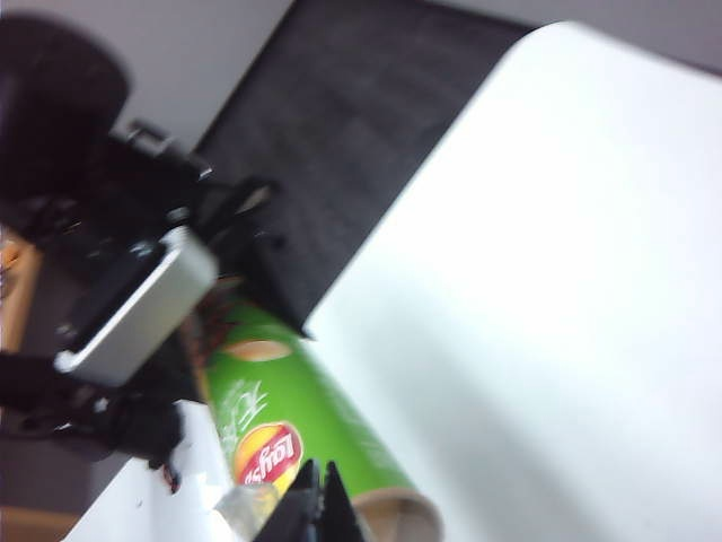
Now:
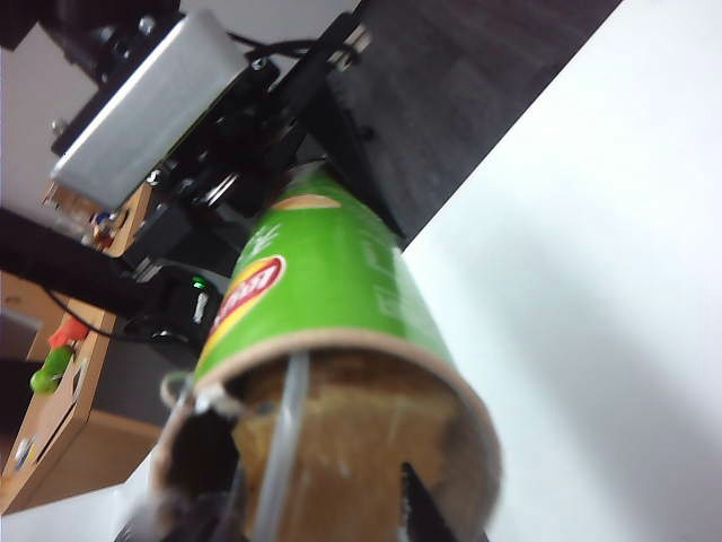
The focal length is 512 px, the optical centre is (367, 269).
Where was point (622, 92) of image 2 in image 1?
[482, 173]
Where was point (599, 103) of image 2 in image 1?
[465, 182]
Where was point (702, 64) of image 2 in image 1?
[541, 152]
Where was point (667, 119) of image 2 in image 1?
[518, 198]
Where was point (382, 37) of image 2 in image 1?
[278, 96]
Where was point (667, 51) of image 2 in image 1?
[514, 140]
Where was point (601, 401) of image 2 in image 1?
[486, 450]
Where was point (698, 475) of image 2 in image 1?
[565, 510]
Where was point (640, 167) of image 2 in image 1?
[500, 240]
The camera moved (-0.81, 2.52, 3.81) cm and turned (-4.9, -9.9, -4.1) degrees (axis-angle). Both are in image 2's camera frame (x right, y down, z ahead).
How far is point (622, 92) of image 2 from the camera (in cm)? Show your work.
Same point in image 1: (482, 173)
Lens distortion: small
Without the rotation = (482, 173) rotated by (4.9, 9.9, 4.1) degrees = (592, 132)
Parallax in y = 132 - 92 = 40 px
Pixels from centre = 132 - 269 = -137 px
Depth = (focal length · move down - pixels from centre · move ahead) / parallax = (512 · 2.52 - (-137) · 3.81) / 40 = (1290.24 - (-521.97)) / 40 = 1812.21 / 40 = 45.3 cm
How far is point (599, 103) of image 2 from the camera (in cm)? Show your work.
Same point in image 1: (465, 182)
Lens distortion: small
Without the rotation = (465, 182) rotated by (4.9, 9.9, 4.1) degrees = (572, 141)
Parallax in y = 141 - 103 = 38 px
Pixels from centre = 141 - 269 = -128 px
Depth = (focal length · move down - pixels from centre · move ahead) / parallax = (512 · 2.52 - (-128) · 3.81) / 38 = (1290.24 - (-487.68)) / 38 = 1777.92 / 38 = 46.8 cm
